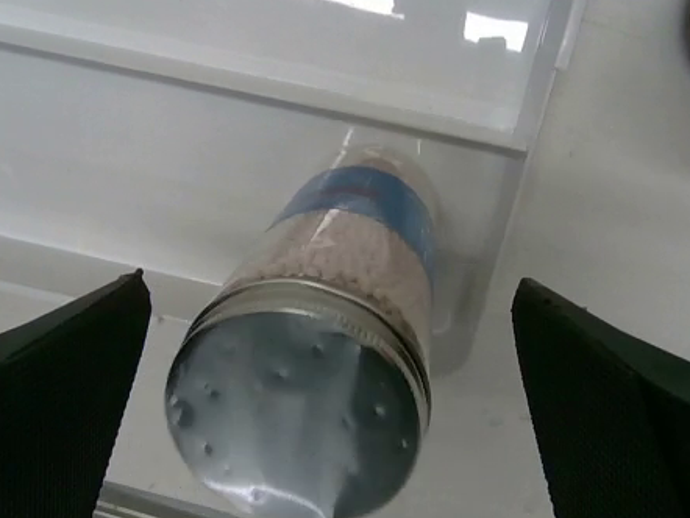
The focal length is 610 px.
Give me the depth of the spot at pixel (x=553, y=225).
=> 10.5 inches
How far away does the spot at pixel (x=451, y=120) sit from the point where this was shot?
=> 9.9 inches
Say the depth of the spot at pixel (x=615, y=404).
=> 3.6 inches
Estimate the distance that separates the spot at pixel (x=679, y=8) and the spot at pixel (x=451, y=120).
=> 3.8 inches
